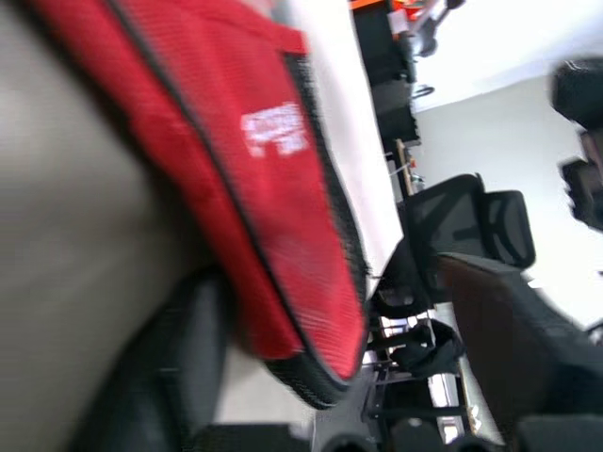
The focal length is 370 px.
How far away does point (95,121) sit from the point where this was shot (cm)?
It's about 7.8 centimeters away.

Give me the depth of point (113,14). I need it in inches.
2.8 inches from the camera.

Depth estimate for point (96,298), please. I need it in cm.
7.2 centimeters or so.

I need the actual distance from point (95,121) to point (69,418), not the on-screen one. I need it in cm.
Somewhere around 5.8 centimeters.

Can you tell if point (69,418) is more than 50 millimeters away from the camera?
yes

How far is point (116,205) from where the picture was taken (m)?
It's roughly 0.079 meters from the lens.

